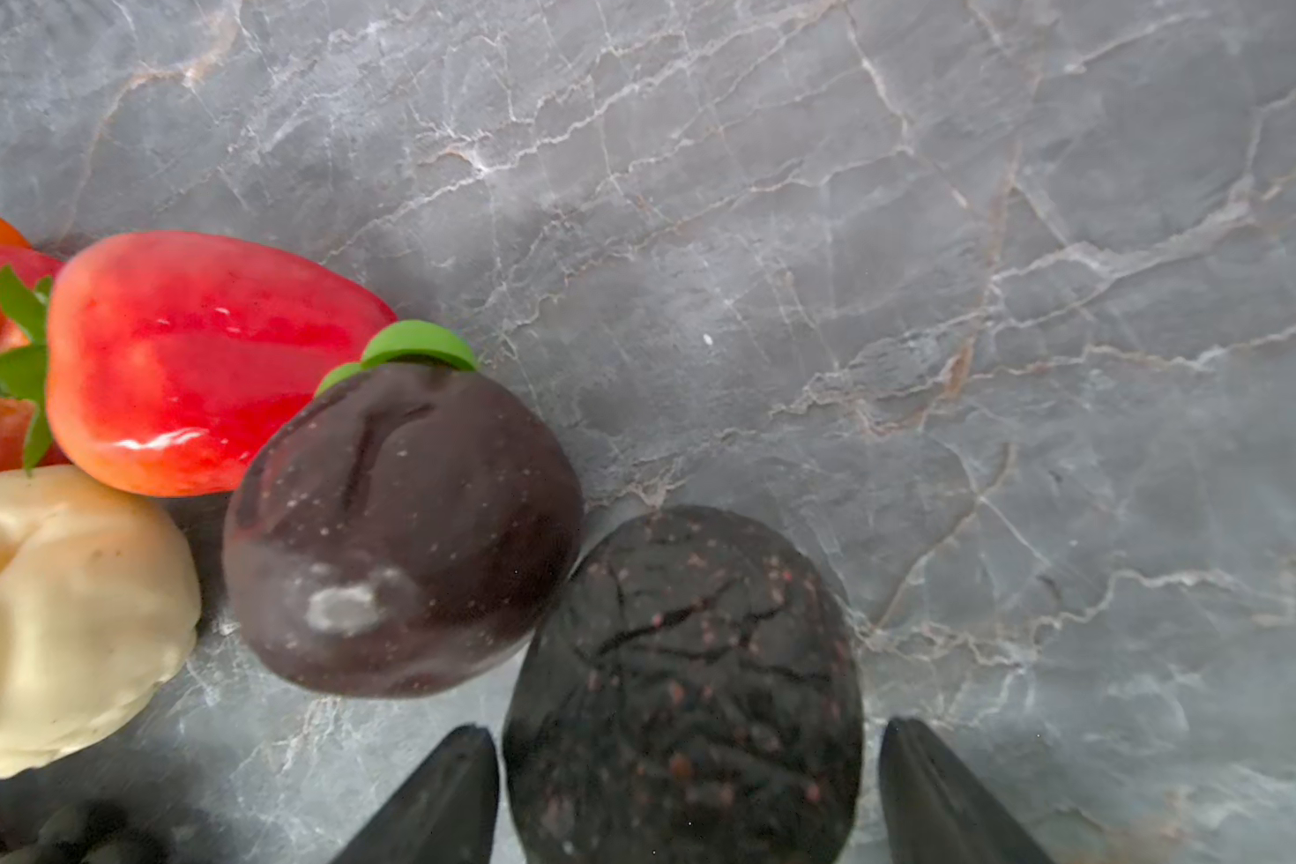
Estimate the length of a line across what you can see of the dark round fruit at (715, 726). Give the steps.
True size ≈ 5.1 cm
Opposite edges: (506, 726), (862, 726)
Apparent size = 862 - 506 = 356 px
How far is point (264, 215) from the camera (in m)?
0.18
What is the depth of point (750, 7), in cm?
13.8
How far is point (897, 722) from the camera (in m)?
0.10
